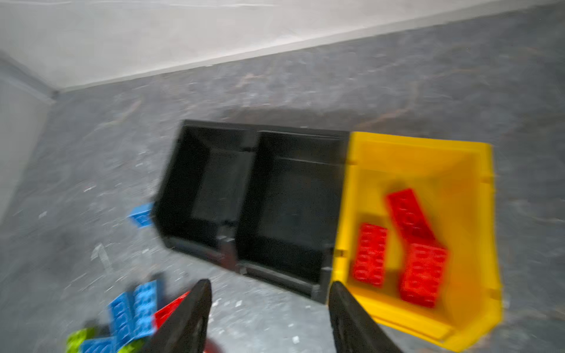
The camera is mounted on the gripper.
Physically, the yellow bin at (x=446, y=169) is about 18cm in length.
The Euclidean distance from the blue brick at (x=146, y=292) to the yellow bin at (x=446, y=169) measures 43cm.
